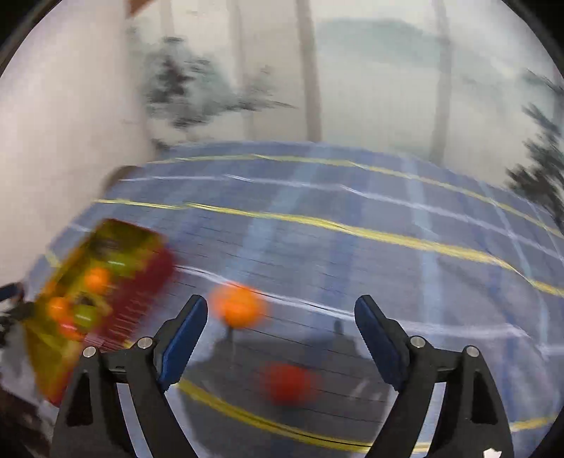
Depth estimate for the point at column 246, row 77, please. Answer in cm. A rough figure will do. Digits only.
89

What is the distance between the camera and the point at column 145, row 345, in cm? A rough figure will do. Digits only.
6

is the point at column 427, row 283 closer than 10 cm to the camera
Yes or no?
no

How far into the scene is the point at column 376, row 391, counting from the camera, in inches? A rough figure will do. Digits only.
5

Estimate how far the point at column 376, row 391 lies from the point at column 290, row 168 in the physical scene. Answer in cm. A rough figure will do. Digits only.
39

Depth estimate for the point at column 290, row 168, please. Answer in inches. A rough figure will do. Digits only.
16

